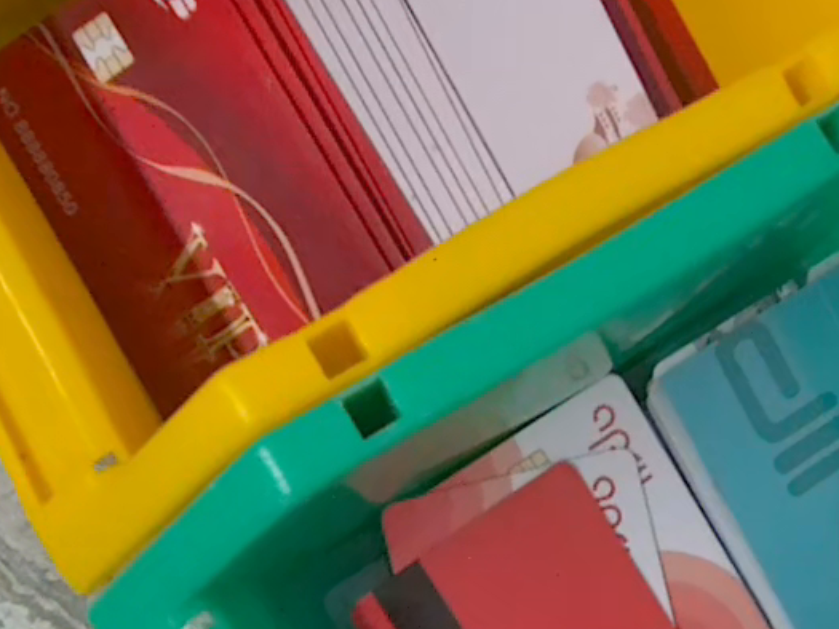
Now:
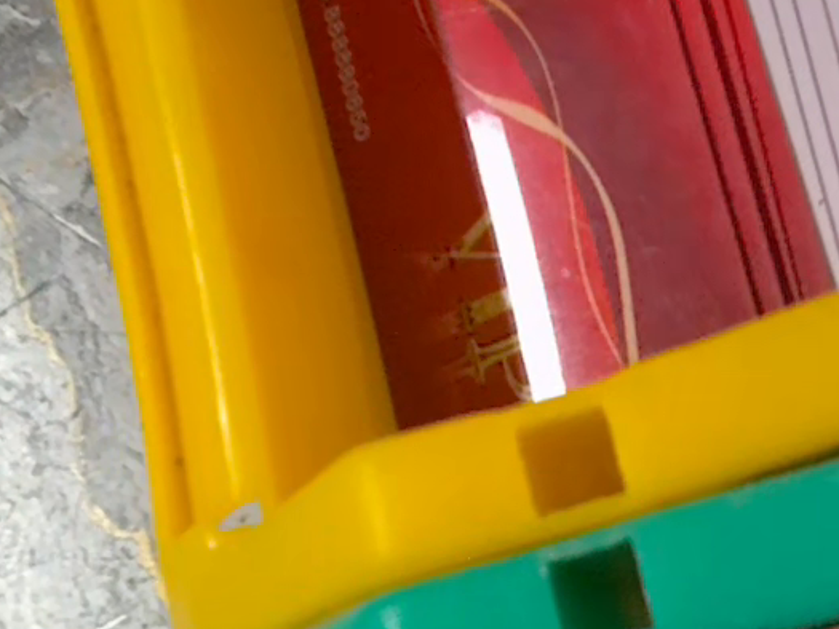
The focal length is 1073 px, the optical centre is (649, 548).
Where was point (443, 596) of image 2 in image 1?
[291, 429]
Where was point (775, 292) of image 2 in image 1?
[399, 255]
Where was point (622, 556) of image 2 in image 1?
[377, 389]
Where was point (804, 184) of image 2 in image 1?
[399, 188]
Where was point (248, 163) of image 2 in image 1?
[24, 242]
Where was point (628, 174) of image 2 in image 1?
[281, 202]
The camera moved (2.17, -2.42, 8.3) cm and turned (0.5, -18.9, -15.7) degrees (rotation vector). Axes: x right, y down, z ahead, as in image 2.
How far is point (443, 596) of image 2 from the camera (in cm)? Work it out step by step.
In image 1: (291, 429)
Lens distortion: small
Without the rotation = (291, 429) rotated by (-0.5, 18.9, 15.7) degrees = (695, 403)
Parallax in x = 695 - 443 = 252 px
Pixels from centre = 695 - 649 = 46 px
Depth = (focal length * move right - pixels from centre * move ahead) / parallax = (1073 * 2.17 - 46 * 8.3) / 252 = (2328.41 - 381.8) / 252 = 1946.61 / 252 = 7.7 cm
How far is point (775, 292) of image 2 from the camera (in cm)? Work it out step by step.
In image 1: (399, 255)
Lens distortion: small, but non-square pixels can throw off triangulation
Estimated depth ~ 14.0 cm
